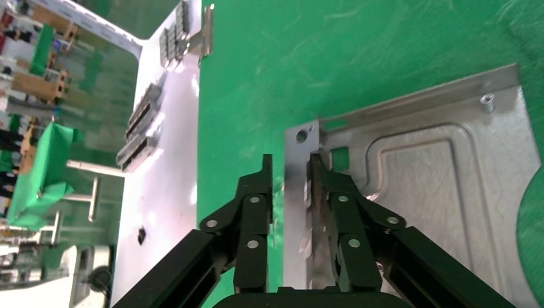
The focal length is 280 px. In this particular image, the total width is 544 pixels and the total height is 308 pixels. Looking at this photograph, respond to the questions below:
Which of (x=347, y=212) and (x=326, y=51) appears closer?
(x=347, y=212)

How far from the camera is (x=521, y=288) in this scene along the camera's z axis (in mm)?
115

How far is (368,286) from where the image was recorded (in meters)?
0.08

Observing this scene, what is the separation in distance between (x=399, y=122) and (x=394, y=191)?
3.9 cm

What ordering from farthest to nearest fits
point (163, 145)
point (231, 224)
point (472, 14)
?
point (163, 145), point (472, 14), point (231, 224)

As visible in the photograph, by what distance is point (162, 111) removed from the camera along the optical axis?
0.61 m

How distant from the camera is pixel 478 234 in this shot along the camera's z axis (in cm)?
12.5

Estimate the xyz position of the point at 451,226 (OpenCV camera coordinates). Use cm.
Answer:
(8.5, 3.3, 13.2)

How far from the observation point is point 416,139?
0.15m

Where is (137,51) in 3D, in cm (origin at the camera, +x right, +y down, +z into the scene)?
(-38.5, -30.3, 78.9)

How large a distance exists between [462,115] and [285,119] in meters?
0.12

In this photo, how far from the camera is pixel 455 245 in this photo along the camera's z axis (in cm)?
12.9

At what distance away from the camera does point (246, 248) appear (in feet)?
0.31

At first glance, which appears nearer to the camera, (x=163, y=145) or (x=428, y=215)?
(x=428, y=215)

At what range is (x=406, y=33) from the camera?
6.66 inches

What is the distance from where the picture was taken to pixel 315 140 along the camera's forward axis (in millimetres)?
168

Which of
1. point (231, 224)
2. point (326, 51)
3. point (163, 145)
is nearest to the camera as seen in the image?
point (231, 224)

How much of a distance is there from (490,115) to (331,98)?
9.3cm

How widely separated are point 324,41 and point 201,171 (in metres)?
0.17

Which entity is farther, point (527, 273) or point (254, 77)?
point (254, 77)

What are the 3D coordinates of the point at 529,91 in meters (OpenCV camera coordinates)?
(0.116, -0.030, 0.125)

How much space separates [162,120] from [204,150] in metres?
0.37

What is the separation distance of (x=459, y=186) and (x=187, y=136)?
18.53 inches
